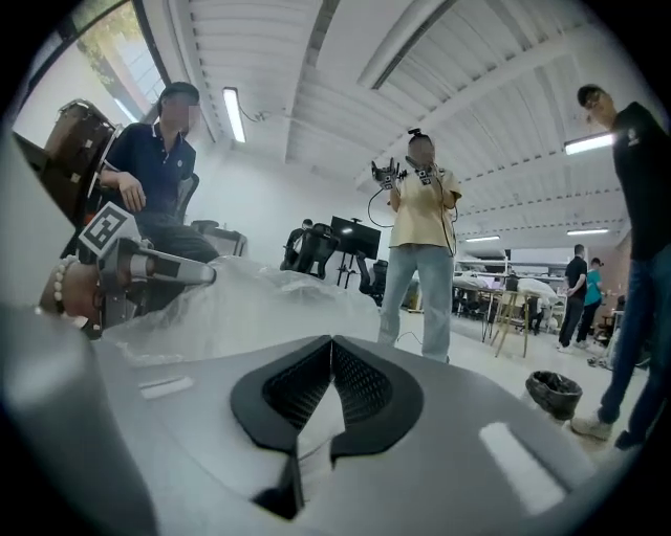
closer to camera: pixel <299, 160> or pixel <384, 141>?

pixel <384, 141>

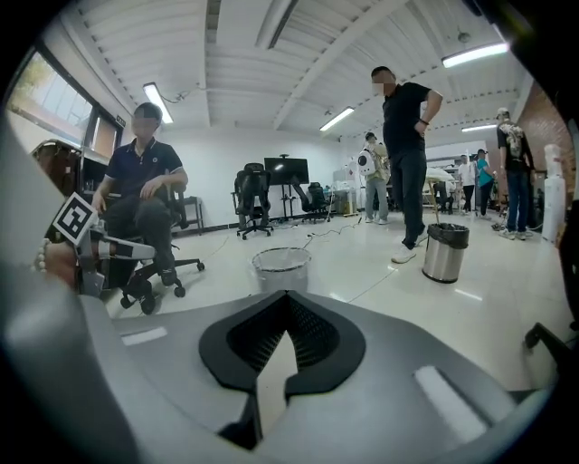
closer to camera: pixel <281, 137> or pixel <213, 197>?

pixel <213, 197>

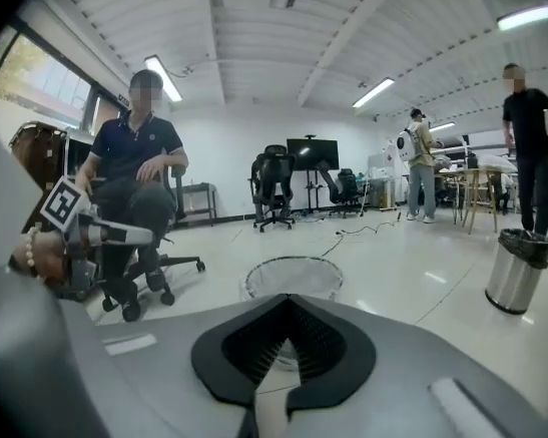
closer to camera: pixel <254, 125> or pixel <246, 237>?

pixel <246, 237>

